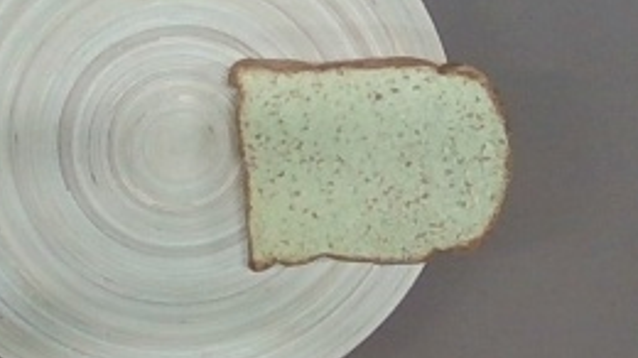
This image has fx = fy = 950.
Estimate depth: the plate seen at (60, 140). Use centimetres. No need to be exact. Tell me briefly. 52 cm, roughly.
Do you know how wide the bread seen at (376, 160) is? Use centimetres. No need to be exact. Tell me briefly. Around 14 cm, I'd say.
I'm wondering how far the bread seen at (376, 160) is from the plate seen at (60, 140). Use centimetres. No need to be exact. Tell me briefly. My estimate is 17 cm.
